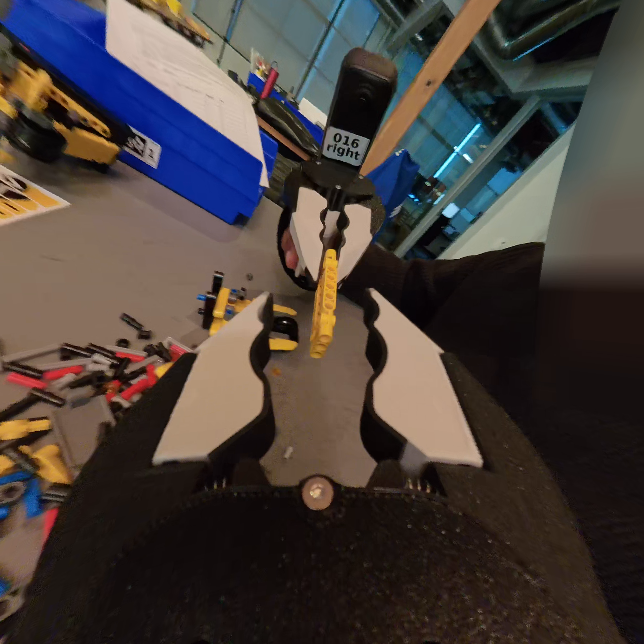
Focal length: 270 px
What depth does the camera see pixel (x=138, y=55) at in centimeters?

about 40.5cm

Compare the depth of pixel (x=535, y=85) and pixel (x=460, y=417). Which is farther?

pixel (x=535, y=85)

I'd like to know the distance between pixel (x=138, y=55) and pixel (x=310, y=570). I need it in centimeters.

about 63.0cm

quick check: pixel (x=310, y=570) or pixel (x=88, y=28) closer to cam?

pixel (x=310, y=570)

